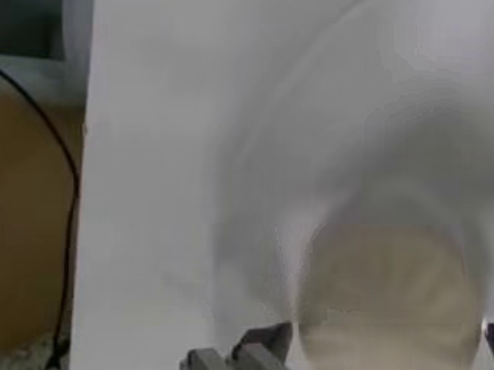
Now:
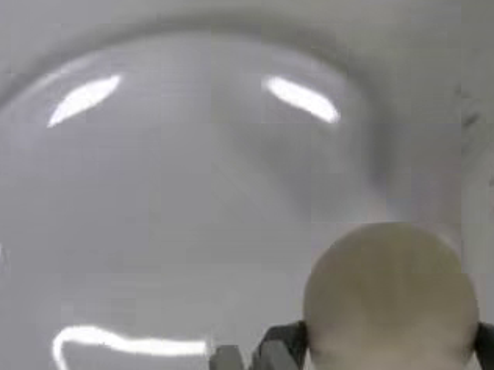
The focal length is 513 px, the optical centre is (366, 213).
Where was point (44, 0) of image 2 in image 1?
out of view
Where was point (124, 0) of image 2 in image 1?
out of view
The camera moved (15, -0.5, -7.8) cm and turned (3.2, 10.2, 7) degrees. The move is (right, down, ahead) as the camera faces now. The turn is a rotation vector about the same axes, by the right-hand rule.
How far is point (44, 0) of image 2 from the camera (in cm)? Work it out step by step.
In image 1: out of view, so can't triangulate
Depth ≈ 31.6 cm
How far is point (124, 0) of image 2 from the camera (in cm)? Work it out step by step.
In image 1: out of view, so can't triangulate
Depth ≈ 32.4 cm
